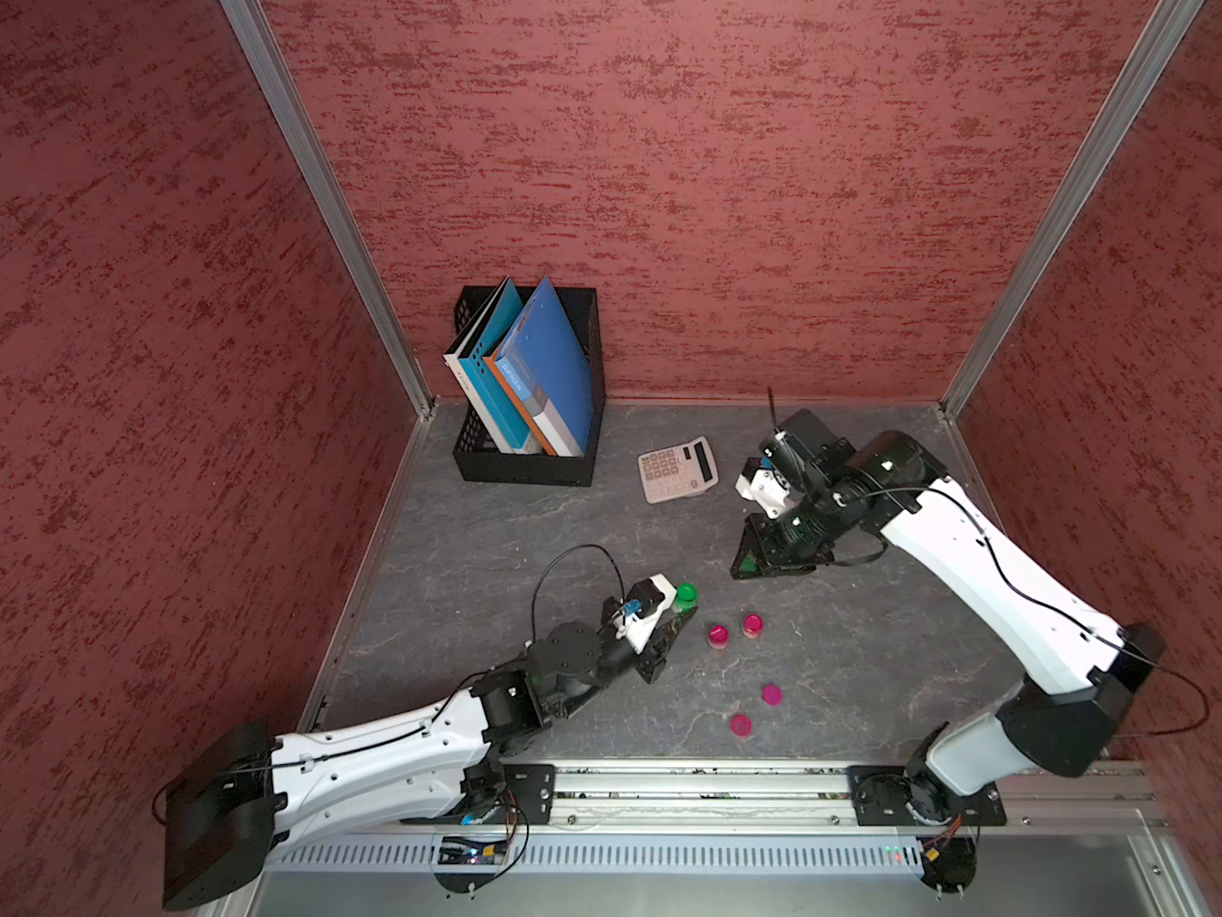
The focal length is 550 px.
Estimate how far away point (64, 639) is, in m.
0.52
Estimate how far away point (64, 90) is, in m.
0.52
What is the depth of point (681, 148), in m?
0.85
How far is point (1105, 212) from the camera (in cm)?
84.7
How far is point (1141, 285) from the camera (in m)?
0.78
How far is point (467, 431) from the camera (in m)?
1.09
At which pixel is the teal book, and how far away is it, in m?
(505, 306), 0.963 m
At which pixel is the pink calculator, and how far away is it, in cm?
(677, 471), 109.1 cm
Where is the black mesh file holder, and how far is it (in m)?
(477, 448), 1.137 m
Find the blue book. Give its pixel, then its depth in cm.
(547, 364), 106.3 cm
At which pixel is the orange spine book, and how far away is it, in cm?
(492, 361), 87.9 cm
